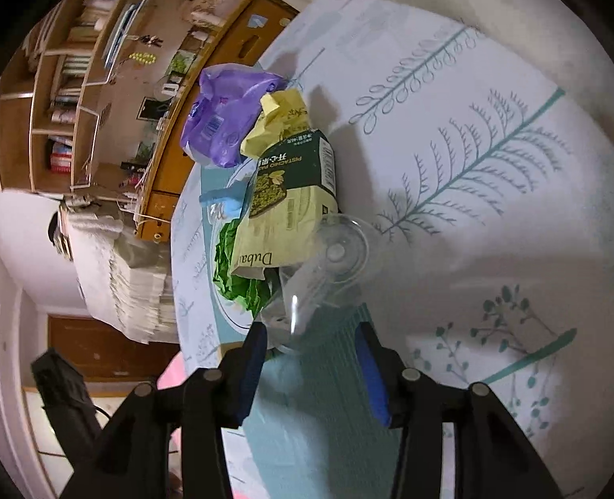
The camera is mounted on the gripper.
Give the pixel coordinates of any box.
column 290, row 197
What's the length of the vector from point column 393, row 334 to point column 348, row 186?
0.101 metres
